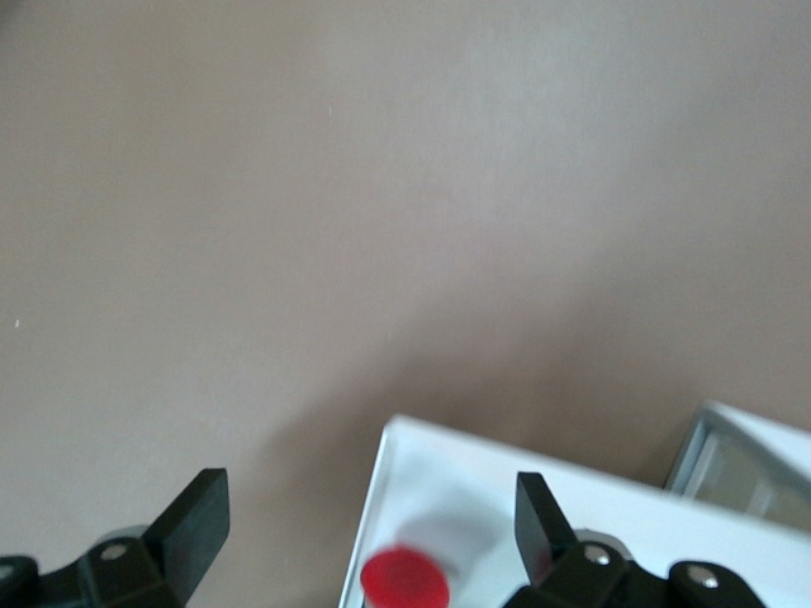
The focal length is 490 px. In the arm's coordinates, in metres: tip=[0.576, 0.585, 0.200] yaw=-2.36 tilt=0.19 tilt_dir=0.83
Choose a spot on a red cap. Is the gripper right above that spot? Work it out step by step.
Red cap: at (406, 579)
Going straight down, the gripper lands at: (405, 428)
Gap right in the image ≈ 0.004 m
Gap up in the image ≈ -0.059 m
Image right, in the arm's axes = (cos(yaw), sin(yaw)) = (cos(-2.36), sin(-2.36)) = (-0.710, -0.704)
Image up, in the arm's axes = (-sin(yaw), cos(yaw)) = (0.704, -0.710)
Move = gap right × image right + gap up × image up = 0.004 × (-0.710, -0.704) + (-0.059) × (0.704, -0.710) = (-0.044, 0.039) m
Goal = tip + move = (0.576, 0.585) + (-0.044, 0.039) = (0.532, 0.624) m
Distance to move = √((-0.044)² + 0.039²) = 0.059 m
Lined up (within 0.02 m)? 0.059 ≥ 0.02, so no
